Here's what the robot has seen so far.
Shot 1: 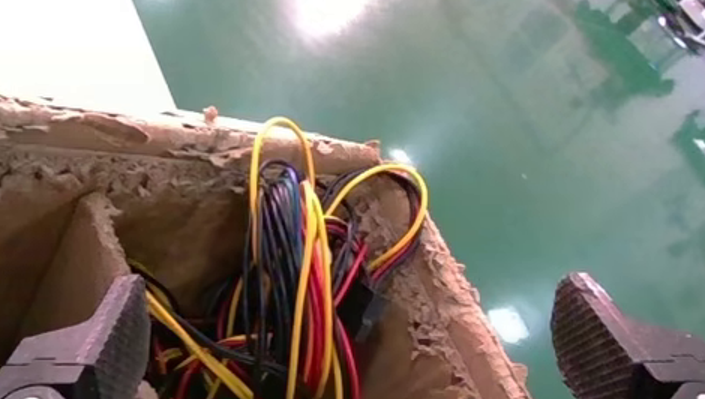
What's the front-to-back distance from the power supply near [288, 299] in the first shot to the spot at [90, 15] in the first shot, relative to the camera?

41.6 cm

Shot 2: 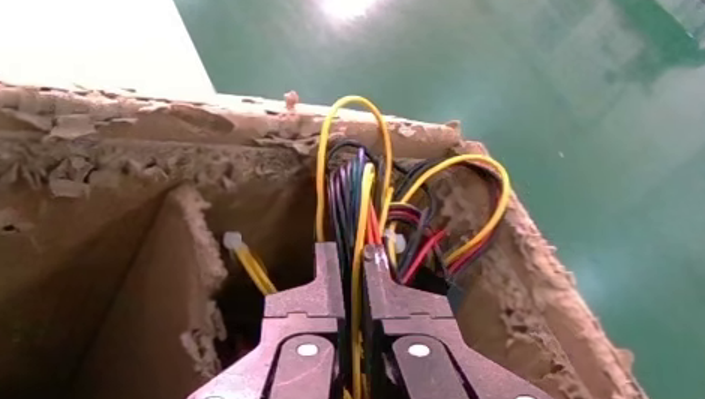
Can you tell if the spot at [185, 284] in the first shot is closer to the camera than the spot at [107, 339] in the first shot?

No

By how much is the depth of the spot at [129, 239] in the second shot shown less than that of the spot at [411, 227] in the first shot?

4.1 cm

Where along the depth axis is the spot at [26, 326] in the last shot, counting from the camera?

19.2 cm

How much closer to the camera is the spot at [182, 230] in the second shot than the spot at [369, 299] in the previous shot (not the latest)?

4.1 cm

